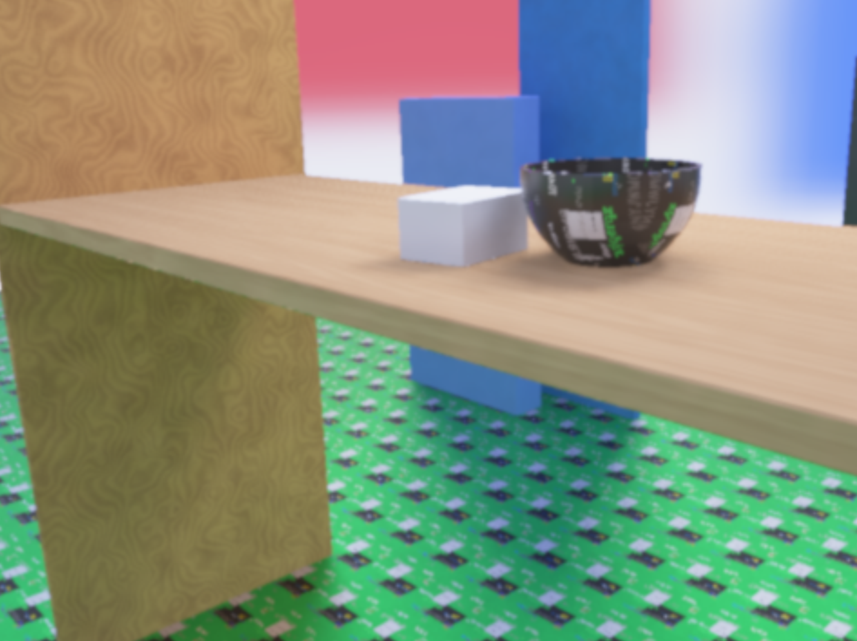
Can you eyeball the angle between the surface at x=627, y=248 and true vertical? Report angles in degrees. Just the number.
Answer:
40
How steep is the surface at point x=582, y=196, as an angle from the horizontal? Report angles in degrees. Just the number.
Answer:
84
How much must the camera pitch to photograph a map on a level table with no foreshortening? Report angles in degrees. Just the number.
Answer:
75
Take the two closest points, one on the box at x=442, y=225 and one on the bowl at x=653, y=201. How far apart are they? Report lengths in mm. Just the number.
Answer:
14
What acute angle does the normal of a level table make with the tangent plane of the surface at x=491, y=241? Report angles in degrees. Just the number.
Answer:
0
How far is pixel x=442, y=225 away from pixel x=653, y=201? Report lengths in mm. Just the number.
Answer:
197
